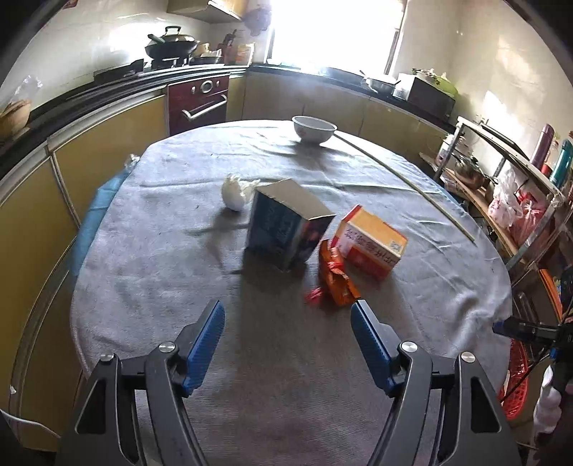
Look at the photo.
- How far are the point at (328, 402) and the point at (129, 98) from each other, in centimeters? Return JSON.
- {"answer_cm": 67.7}
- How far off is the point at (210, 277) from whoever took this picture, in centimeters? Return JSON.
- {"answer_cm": 22.0}
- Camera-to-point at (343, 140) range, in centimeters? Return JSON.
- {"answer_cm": 62.0}
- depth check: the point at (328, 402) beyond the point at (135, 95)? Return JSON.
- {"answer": false}
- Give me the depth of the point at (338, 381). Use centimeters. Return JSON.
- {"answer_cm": 16.7}
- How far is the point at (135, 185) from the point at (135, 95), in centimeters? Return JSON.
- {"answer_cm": 31.2}
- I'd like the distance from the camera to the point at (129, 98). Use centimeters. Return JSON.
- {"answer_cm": 34.2}
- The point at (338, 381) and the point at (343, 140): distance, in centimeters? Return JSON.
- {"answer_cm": 65.7}
